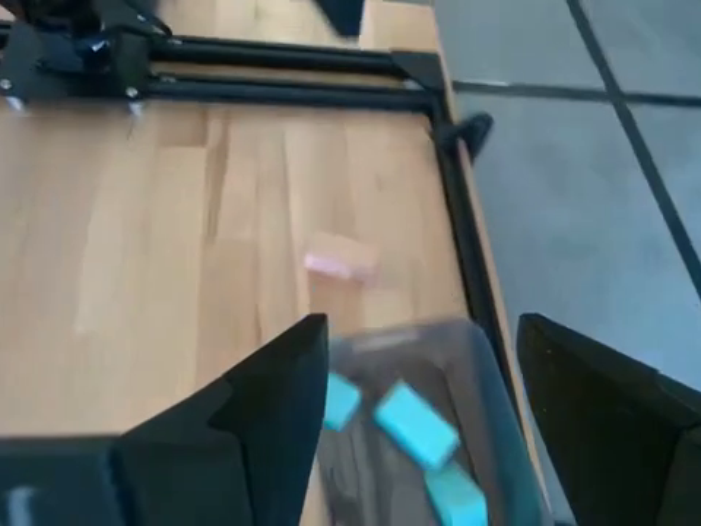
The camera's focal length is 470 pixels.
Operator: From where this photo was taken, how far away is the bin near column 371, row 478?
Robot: Around 370 mm.
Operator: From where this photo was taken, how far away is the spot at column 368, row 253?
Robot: Around 462 mm.
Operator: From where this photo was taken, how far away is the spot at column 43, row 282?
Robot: Around 404 mm.
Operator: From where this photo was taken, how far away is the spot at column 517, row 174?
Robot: Around 1621 mm.
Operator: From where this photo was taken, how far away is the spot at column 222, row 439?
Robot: Around 58 mm.
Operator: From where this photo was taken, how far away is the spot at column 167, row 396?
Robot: Around 378 mm.
